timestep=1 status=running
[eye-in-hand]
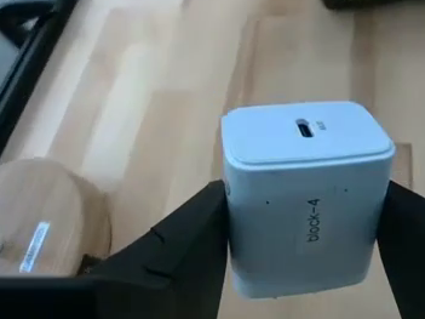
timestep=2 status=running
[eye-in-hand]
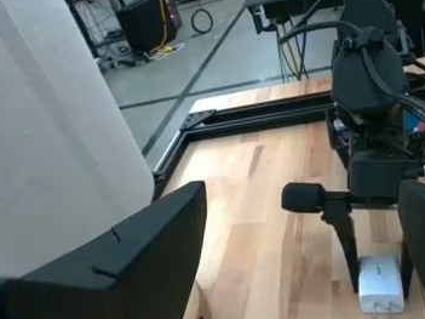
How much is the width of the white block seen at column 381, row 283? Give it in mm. 37 millimeters
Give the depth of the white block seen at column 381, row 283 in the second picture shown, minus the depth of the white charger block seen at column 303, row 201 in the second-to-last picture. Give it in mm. 266 millimeters
